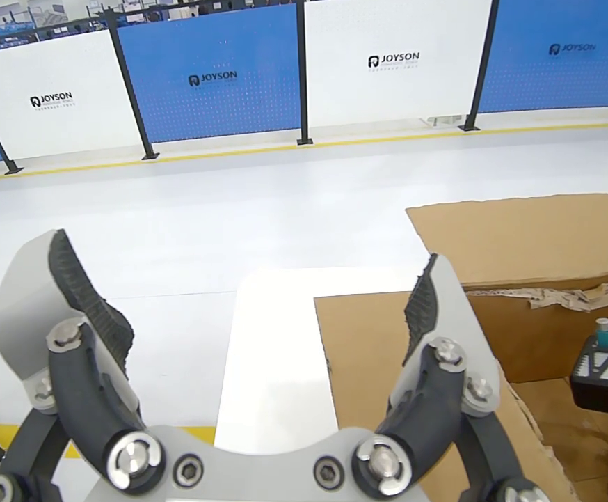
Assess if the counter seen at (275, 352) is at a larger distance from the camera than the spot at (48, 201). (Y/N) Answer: N
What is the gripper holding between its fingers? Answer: Nothing, it's empty
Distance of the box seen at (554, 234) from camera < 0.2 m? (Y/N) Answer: N
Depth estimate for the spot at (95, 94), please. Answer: 2.52 m
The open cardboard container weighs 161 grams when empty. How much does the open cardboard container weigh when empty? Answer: It weighs 161 grams when empty.
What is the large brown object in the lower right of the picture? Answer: An open cardboard box
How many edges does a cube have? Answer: A cube has 12 edges.
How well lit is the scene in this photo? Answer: The scene is brightly lit, with the pale floor looking almost washed out.
